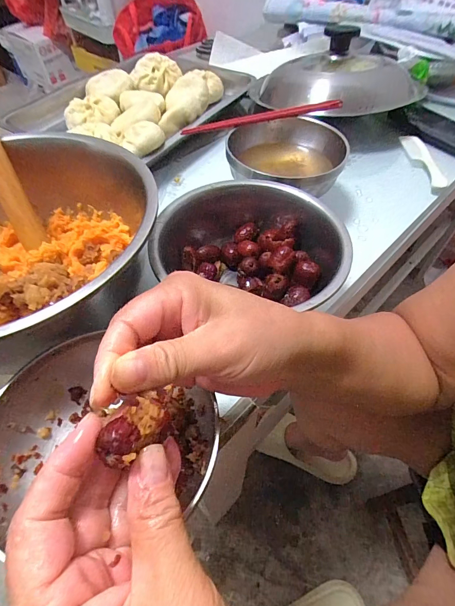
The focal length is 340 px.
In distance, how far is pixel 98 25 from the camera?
131.7cm

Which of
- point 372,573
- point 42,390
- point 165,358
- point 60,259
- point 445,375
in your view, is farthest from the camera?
point 372,573

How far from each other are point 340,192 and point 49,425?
17.93 inches

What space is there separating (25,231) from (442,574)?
56.9 cm

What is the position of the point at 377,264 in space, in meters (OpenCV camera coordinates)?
(0.182, -0.046, 0.411)

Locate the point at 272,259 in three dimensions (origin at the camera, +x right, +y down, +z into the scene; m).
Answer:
(0.048, -0.047, 0.361)

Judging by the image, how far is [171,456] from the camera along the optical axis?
180 millimetres

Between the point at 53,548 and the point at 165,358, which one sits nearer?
the point at 53,548

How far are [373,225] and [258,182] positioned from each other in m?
0.187

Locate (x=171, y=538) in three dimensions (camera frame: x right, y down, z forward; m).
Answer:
(-0.022, 0.093, 0.134)

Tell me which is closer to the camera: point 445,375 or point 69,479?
point 69,479

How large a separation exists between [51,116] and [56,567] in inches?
26.95

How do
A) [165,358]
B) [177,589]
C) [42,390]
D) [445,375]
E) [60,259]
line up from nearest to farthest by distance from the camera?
1. [177,589]
2. [165,358]
3. [42,390]
4. [445,375]
5. [60,259]

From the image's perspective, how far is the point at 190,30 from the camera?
1262 millimetres

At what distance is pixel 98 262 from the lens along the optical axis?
0.385 meters

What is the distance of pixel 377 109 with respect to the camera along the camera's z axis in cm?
52.1

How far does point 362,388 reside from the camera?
10.19 inches

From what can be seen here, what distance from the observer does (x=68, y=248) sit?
396mm

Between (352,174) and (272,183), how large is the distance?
215 millimetres

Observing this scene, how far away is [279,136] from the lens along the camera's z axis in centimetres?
48.4

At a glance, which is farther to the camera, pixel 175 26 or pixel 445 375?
pixel 175 26

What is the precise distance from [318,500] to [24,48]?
2.171m

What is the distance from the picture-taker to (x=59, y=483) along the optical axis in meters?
0.138
